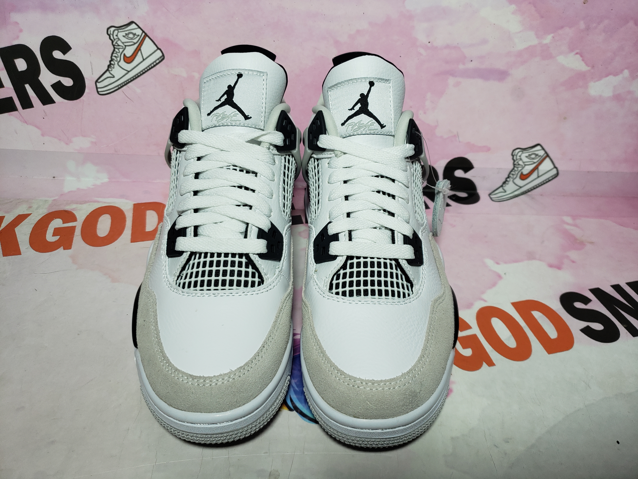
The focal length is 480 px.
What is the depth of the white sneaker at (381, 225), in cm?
33.6
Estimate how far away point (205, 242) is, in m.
0.275
